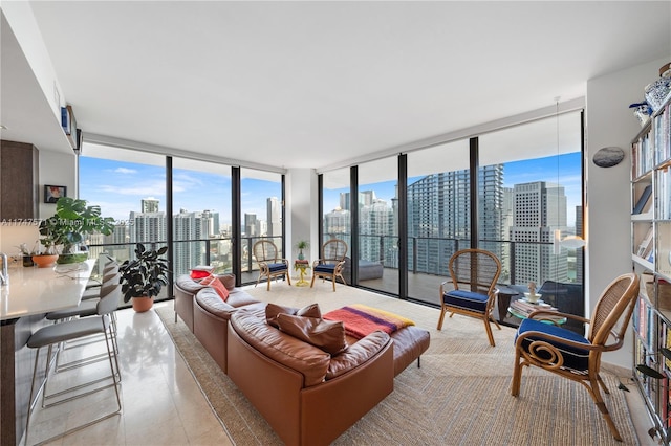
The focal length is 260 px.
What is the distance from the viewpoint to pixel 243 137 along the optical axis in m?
4.15

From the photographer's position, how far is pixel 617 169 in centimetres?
241

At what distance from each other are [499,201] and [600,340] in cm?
236

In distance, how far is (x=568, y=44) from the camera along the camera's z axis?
1.99 meters

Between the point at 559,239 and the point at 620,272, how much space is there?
52 cm

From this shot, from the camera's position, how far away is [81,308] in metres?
2.42

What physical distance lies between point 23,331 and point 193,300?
45.4 inches

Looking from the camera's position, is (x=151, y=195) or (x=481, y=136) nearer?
(x=481, y=136)

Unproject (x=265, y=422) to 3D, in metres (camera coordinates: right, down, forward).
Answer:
(-0.49, 1.41, 1.84)

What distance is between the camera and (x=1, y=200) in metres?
2.87

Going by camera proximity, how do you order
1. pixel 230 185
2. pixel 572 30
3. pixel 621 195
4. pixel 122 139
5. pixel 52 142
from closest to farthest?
pixel 572 30
pixel 621 195
pixel 52 142
pixel 122 139
pixel 230 185

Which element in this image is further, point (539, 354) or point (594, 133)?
point (594, 133)

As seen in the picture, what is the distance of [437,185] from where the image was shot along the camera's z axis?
4480 millimetres

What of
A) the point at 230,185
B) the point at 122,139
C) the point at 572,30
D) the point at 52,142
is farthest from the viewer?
the point at 230,185

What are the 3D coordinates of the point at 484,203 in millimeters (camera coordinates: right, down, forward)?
(2210, -287, 3850)

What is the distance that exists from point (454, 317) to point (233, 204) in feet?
15.4

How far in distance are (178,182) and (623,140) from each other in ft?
19.9

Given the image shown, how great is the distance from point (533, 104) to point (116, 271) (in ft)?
16.2

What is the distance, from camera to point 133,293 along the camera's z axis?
12.5 ft

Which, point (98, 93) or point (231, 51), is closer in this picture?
point (231, 51)

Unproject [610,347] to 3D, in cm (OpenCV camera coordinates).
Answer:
(184, 83, 174)

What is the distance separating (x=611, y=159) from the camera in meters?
2.40

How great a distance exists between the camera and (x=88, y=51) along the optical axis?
6.70 ft
